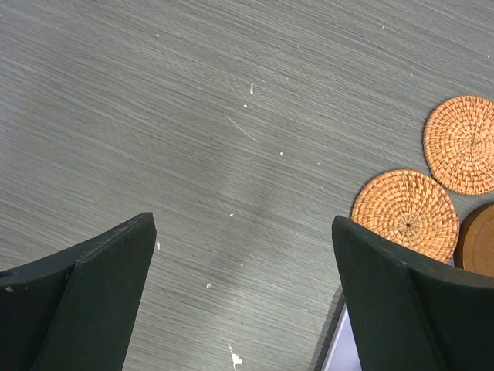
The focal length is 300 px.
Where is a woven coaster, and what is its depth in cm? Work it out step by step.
Pixel: (402, 205)
Edges: (363, 188), (459, 229)
Size in pixels = √((459 − 363)² + (229 − 188)²) = 104 px
Real size ≈ 10.2 cm
Depth = focal length × real size / size in pixels = 300 × 10.2 / 104 = 29.4 cm
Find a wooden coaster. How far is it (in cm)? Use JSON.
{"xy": [474, 255], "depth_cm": 27.9}
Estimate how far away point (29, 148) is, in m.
0.260
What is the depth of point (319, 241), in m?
0.277
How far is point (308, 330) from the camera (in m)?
0.270
